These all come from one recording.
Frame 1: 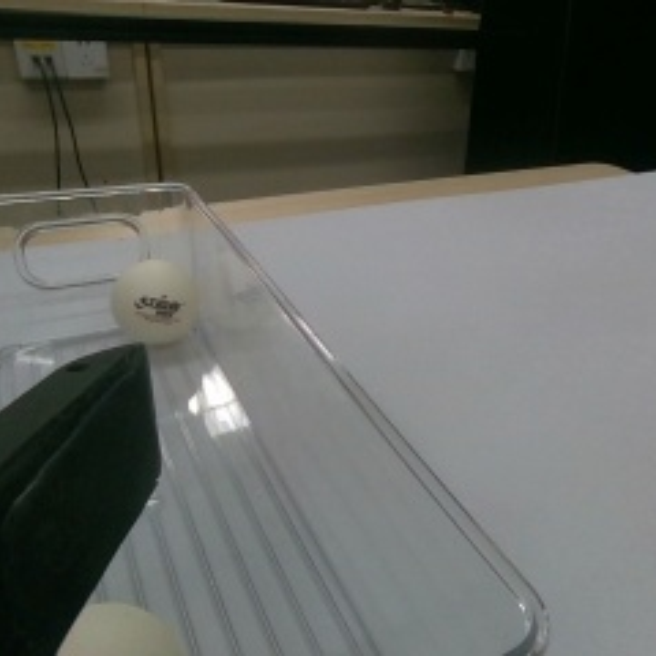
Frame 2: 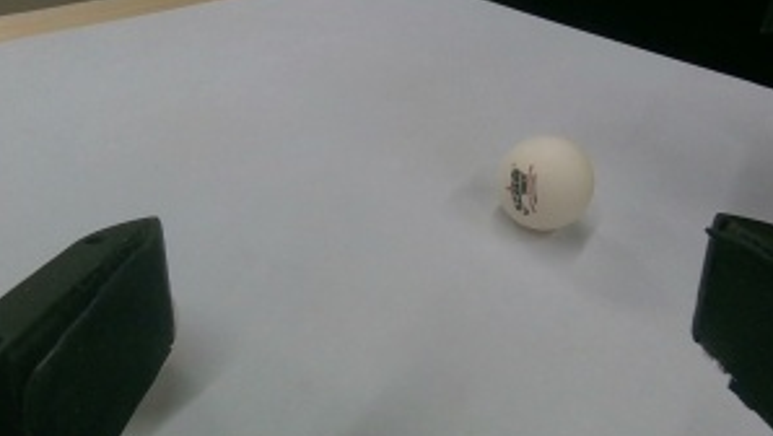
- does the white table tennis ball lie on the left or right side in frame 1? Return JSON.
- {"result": "left"}
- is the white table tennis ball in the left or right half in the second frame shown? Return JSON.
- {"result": "right"}
